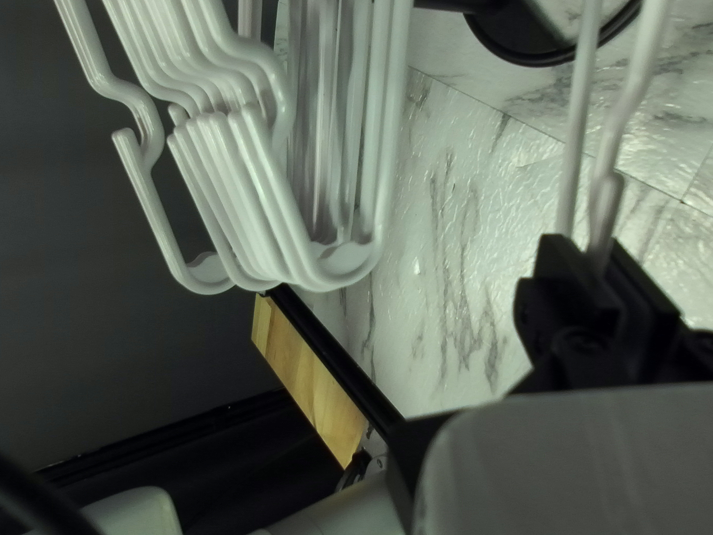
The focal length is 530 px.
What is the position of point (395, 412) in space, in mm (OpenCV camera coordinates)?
(40, 147, 549)

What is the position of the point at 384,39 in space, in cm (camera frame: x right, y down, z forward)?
(1.0, -7.6, 18.4)

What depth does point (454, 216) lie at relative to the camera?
0.434 m

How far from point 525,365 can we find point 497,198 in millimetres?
125

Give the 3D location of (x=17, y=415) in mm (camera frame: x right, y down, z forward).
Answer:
(-494, 216, 786)

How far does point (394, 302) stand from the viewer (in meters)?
0.517

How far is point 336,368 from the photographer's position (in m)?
0.606

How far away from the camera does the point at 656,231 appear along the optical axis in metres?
0.306

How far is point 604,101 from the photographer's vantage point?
0.319 metres

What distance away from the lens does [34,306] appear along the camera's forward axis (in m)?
0.720

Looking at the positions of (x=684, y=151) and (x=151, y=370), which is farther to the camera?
(x=151, y=370)

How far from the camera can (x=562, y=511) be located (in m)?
0.067

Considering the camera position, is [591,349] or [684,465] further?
[591,349]

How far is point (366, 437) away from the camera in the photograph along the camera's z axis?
611 millimetres

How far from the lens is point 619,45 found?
30.7 centimetres

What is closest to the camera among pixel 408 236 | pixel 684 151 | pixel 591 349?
pixel 591 349

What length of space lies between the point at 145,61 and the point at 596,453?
174mm

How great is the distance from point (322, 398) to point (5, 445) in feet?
1.650

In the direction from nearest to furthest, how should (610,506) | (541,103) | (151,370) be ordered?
(610,506)
(541,103)
(151,370)

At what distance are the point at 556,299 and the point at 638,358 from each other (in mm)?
25

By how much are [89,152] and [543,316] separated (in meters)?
0.665

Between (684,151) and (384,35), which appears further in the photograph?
(684,151)

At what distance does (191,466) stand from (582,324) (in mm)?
895
